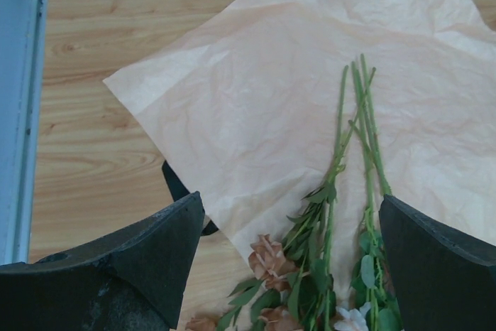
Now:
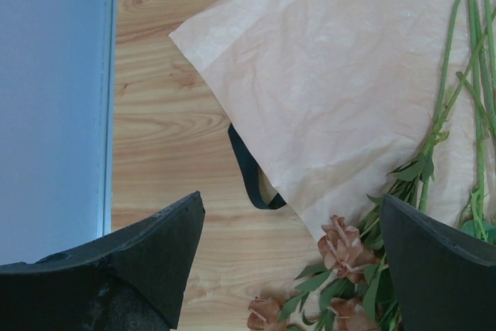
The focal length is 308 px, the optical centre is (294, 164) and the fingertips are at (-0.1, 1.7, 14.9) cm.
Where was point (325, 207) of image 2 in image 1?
[252, 230]
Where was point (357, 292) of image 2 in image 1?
[283, 301]
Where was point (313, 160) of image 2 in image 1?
[241, 191]
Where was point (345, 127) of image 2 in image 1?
[266, 162]
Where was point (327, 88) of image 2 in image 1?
[251, 131]
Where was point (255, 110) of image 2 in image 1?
[188, 149]
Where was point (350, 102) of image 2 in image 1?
[270, 142]
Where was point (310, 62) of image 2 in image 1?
[236, 110]
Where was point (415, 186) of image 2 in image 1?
[323, 207]
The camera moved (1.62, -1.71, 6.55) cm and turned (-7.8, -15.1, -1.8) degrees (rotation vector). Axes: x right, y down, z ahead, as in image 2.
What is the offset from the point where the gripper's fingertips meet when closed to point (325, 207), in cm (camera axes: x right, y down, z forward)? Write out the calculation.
In image 1: (252, 230)
Lens distortion: small
Without the rotation = (252, 230) rotated by (7.8, 15.1, 1.8) degrees = (332, 187)
Shift in y = 187 - 207 = -20 px
Pixels from centre = 187 - 164 = 23 px
Depth = (focal length · move down - pixels from centre · move ahead) / shift = (308 · (-1.71) - 23 · 6.55) / (-20) = (-526.68 - 150.65) / (-20) = -677.33 / (-20) = 33.9 cm
Right of the camera = (x - centre x) · depth / focal length = (325 - 294) · 33.9 / 308 = 3.4 cm
Down from the camera = (y - centre y) · depth / focal length = (207 - 164) · 33.9 / 308 = 4.7 cm
From the fingertips = (right, down, depth) - fingertips = (3.4, 4.7, 33.9) - (-0.1, 1.7, 14.9) = (3.5, 3.0, 19.0) cm
If I closed now, would that point be between the fingertips? no
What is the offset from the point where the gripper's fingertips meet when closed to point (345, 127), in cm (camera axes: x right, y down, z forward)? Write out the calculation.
In image 1: (266, 162)
Lens distortion: small
Without the rotation = (266, 162) rotated by (7.8, 15.1, 1.8) degrees = (349, 120)
Shift in y = 120 - 127 = -7 px, too small to triangulate
Depth ≈ 33.6 cm
Right of the camera = (x - centre x) · depth / focal length = (345 - 294) · 33.6 / 308 = 5.6 cm
Down from the camera = (y - centre y) · depth / focal length = (127 - 164) · 33.6 / 308 = -4.0 cm
From the fingertips = (right, down, depth) - fingertips = (5.6, -4.0, 33.6) - (-0.1, 1.7, 14.9) = (5.7, -5.7, 18.7) cm
If I closed now, would that point be between the fingertips? no
